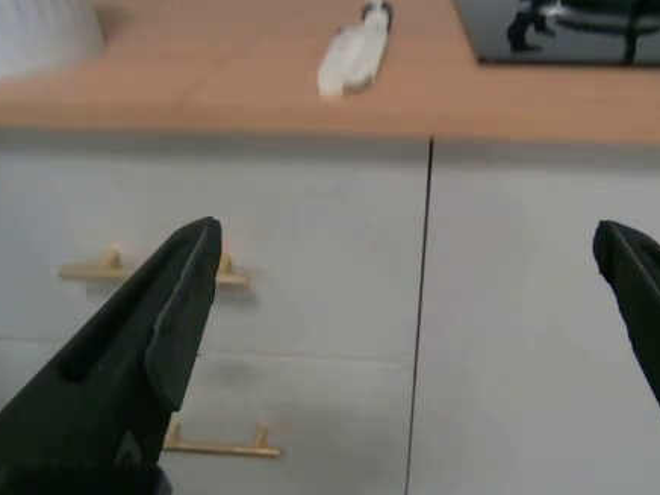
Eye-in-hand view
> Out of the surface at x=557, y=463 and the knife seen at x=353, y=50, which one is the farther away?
The surface at x=557, y=463
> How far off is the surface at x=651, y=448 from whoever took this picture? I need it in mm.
562mm
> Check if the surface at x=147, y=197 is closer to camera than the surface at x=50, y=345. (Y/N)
Y
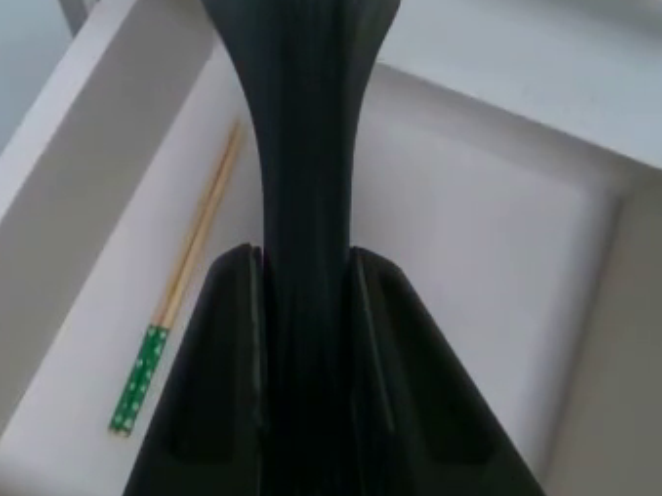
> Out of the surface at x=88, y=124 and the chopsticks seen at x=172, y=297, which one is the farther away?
The chopsticks seen at x=172, y=297
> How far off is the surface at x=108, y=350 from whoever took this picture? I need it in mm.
417mm
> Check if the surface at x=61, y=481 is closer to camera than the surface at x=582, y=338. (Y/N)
Y
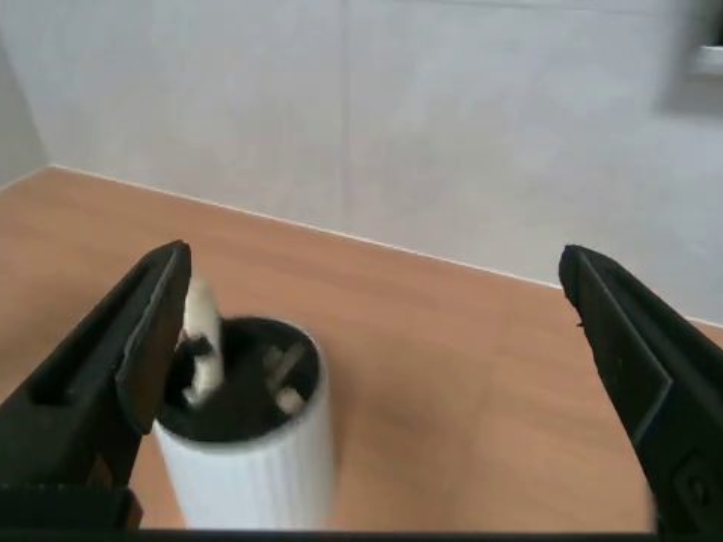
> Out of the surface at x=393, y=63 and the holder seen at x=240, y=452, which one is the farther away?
The surface at x=393, y=63
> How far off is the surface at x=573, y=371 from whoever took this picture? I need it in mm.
725mm
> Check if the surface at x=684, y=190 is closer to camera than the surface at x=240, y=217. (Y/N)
Y
